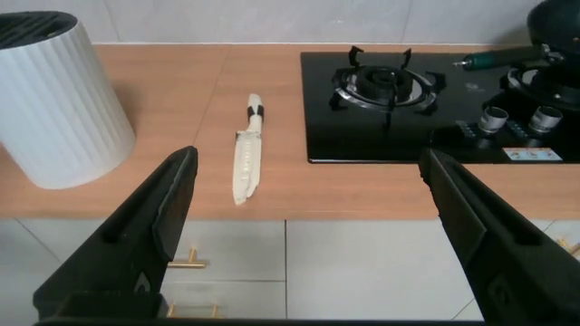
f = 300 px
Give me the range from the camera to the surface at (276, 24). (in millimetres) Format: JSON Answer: {"answer_mm": 734}
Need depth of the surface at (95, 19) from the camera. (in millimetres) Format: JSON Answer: {"answer_mm": 731}
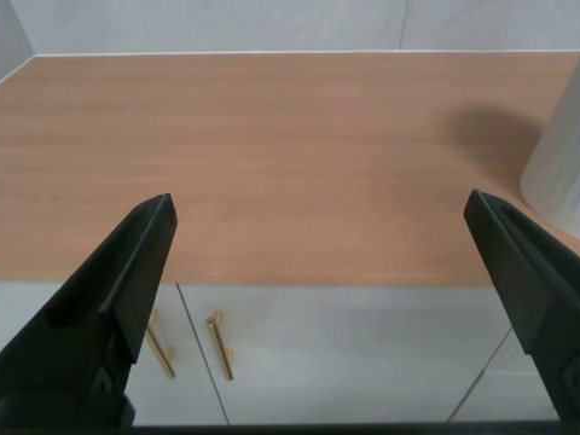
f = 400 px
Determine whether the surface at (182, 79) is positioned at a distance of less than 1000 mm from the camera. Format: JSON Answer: {"answer": true}
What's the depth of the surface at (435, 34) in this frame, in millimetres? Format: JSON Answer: {"answer_mm": 734}
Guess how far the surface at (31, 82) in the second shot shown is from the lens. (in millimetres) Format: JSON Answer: {"answer_mm": 687}
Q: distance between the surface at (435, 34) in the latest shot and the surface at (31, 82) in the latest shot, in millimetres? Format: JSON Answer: {"answer_mm": 736}
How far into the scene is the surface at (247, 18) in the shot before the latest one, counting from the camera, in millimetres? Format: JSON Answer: {"answer_mm": 723}
